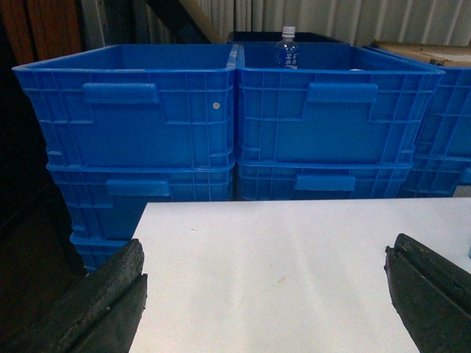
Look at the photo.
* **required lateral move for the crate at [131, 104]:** left
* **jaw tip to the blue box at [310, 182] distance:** 43.2 cm
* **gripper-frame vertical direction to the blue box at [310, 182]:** down
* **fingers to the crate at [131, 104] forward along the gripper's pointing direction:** 35.6 cm
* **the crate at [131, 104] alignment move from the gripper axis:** 16.5 cm to the left; 5.0 cm down
